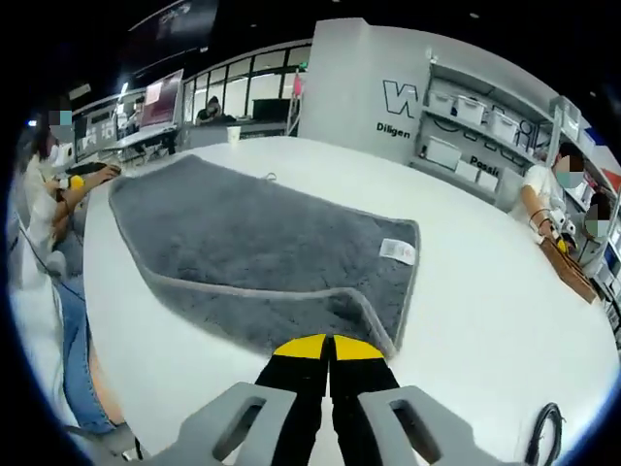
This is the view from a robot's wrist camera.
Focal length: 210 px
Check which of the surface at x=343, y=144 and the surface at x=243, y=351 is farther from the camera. Between the surface at x=343, y=144 and the surface at x=243, y=351, the one lying at greater depth is the surface at x=343, y=144.
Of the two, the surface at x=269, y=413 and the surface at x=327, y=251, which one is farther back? Given the surface at x=269, y=413 and the surface at x=327, y=251, the farther one from the lens is the surface at x=327, y=251.
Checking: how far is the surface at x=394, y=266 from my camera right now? Along the camera's viewing axis, the surface at x=394, y=266 is 9.8 in out.
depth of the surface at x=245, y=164 In camera coordinates, the surface at x=245, y=164 has a depth of 22.4 in.
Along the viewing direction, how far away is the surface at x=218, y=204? From the viewpoint of this photo, the surface at x=218, y=204 is 12.6 in away.
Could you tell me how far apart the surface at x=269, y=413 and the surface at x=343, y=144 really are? The surface at x=343, y=144 lies at a distance from the surface at x=269, y=413 of about 120.3 in.
